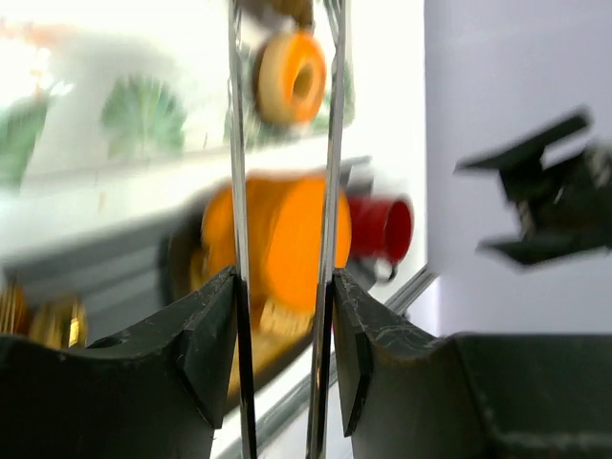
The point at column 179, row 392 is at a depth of 8 cm.
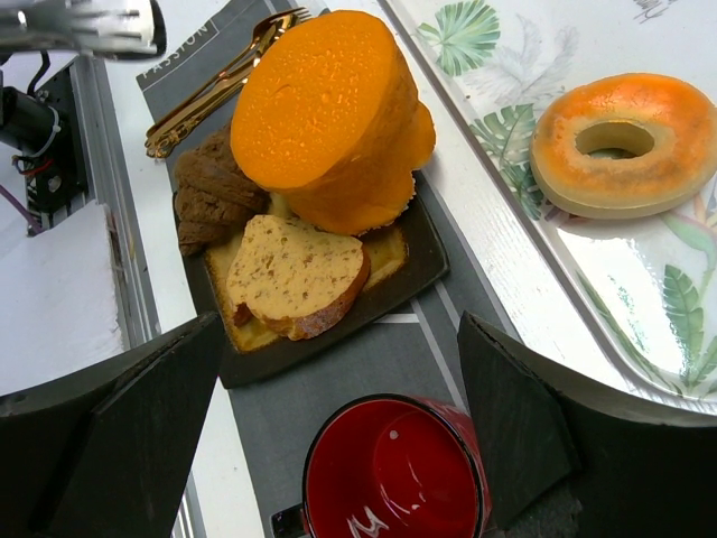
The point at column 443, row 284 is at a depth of 30 cm.
